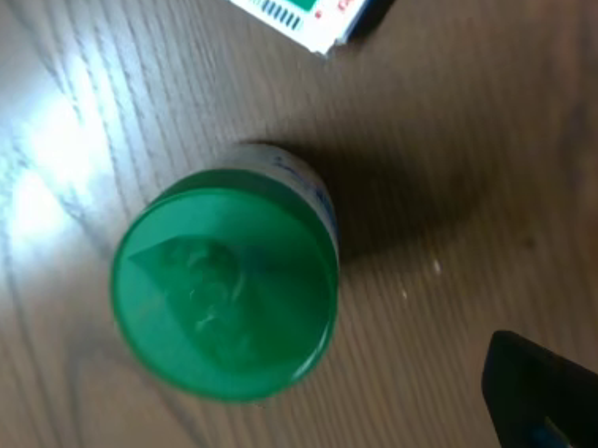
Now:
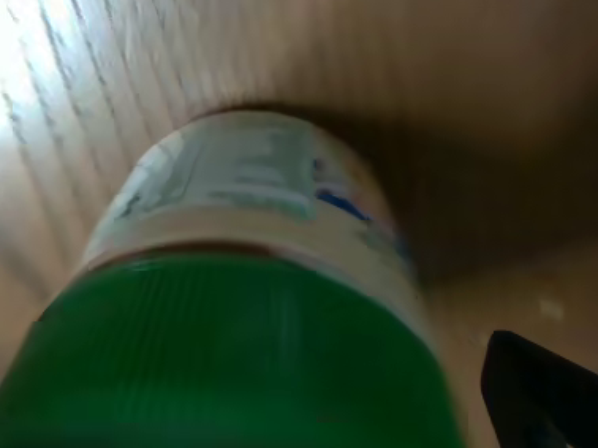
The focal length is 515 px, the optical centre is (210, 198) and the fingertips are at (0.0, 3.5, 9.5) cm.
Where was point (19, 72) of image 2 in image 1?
[119, 133]
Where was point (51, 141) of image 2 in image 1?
[133, 171]
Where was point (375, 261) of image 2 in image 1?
[301, 188]
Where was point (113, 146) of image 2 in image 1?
[168, 171]
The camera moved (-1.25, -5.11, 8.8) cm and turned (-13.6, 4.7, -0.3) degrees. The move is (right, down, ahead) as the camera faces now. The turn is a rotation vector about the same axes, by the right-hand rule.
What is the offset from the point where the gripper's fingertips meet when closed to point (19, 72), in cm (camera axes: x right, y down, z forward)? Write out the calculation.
In image 1: (119, 133)
Lens distortion: small
Without the rotation = (119, 133) rotated by (13.6, -4.7, 0.3) degrees = (68, -1)
Shift in y = -1 − 72 = -73 px
Pixels from centre = -1 − 198 = -199 px
Depth = (focal length × move down − pixels from centre × move ahead) / shift = (515 × (-5.11) − (-199) × 8.8) / (-73) = (-2631.65 − (-1751.2)) / (-73) = -880.45 / (-73) = 12.1 cm
Right of the camera = (x − centre x) × depth / focal length = (19 − 210) × 12.1 / 515 = -4.5 cm
Down from the camera = (y − centre y) × depth / focal length = (72 − 198) × 12.1 / 515 = -3.0 cm
Offset = (right, down, depth) − fingertips = (-4.5, -3.0, 12.1) − (0.0, 3.5, 9.5) = (-4.5, -6.5, 2.6) cm
Between the fingers? no
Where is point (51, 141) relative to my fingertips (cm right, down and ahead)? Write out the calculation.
In image 1: (133, 171)
Lens distortion: small
Without the rotation = (133, 171) rotated by (13.6, -4.7, 0.3) degrees = (85, 42)
Shift in y = 42 − 141 = -99 px
Pixels from centre = 42 − 198 = -156 px
Depth = (focal length × move down − pixels from centre × move ahead) / shift = (515 × (-5.11) − (-156) × 8.8) / (-99) = (-2631.65 − (-1372.8)) / (-99) = -1258.85 / (-99) = 12.7 cm
Right of the camera = (x − centre x) × depth / focal length = (51 − 210) × 12.7 / 515 = -3.9 cm
Down from the camera = (y − centre y) × depth / focal length = (141 − 198) × 12.7 / 515 = -1.4 cm
Offset = (right, down, depth) − fingertips = (-3.9, -1.4, 12.7) − (0.0, 3.5, 9.5) = (-3.9, -4.9, 3.2) cm
Between the fingers? no
